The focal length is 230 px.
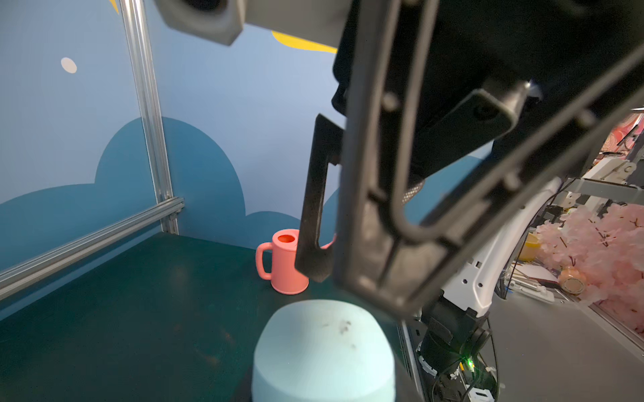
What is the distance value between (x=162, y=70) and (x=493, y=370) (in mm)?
926

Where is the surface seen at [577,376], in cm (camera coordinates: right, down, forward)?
(51.1, 28.7, 43.9)

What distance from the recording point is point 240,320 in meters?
0.440

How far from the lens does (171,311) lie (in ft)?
1.432

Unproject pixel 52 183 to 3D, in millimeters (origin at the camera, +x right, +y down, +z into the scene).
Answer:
(-503, -65, 428)

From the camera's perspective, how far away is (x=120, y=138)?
0.530 meters

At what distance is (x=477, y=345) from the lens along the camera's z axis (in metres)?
0.336

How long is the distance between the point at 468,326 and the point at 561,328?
44.9cm

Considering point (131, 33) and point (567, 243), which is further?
point (567, 243)

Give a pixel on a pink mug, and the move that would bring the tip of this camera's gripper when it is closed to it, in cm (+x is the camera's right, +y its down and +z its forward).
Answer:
[284,260], offset (-6.8, 3.2, 37.3)

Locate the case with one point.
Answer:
[324, 351]

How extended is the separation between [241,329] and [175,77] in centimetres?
56.9

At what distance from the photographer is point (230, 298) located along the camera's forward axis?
482mm

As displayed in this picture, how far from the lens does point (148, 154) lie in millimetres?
602

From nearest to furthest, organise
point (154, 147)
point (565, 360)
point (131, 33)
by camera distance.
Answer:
point (565, 360)
point (131, 33)
point (154, 147)

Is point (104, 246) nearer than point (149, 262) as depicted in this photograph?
Yes

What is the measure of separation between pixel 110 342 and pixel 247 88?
1.761 feet

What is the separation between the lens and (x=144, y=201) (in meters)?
0.614

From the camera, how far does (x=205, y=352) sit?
376 millimetres
